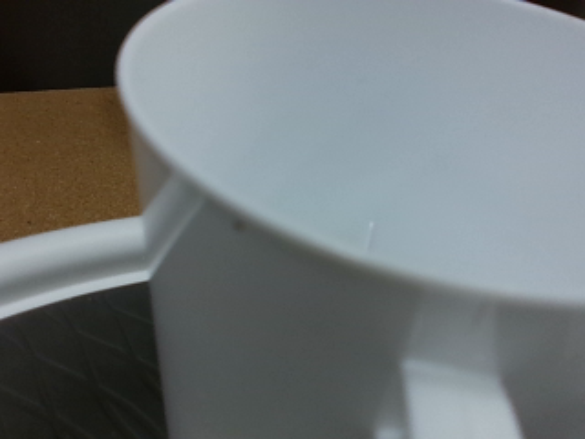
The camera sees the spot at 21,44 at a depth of 59.3 cm.
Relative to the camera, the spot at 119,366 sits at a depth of 12.5 cm.
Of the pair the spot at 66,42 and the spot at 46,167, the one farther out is the spot at 66,42.
